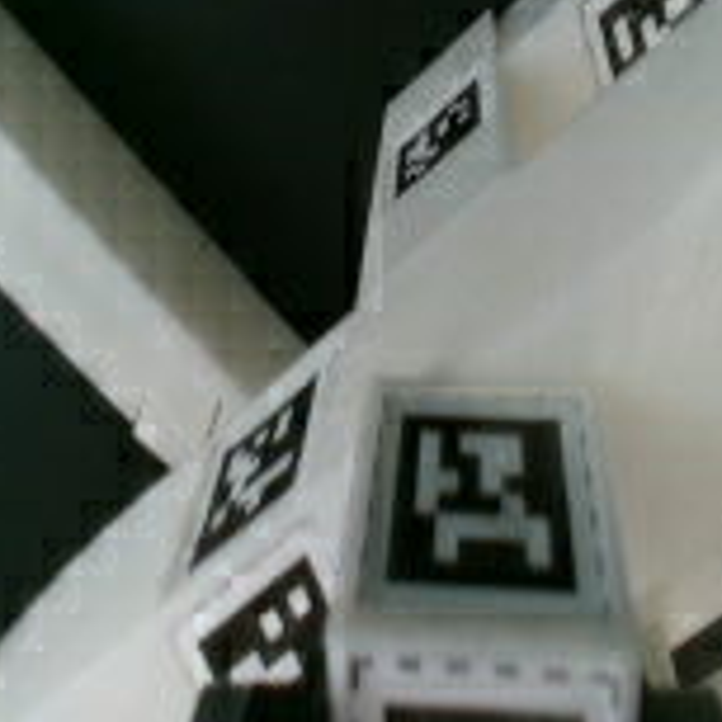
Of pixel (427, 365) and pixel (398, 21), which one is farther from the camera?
pixel (398, 21)
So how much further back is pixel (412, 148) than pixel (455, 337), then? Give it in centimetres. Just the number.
5.9
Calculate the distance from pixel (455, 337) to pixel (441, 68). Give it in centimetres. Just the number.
8.7
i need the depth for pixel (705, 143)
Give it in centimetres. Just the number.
8.8
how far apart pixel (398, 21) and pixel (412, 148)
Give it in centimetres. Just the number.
3.5
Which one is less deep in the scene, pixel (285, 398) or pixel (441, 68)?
pixel (285, 398)
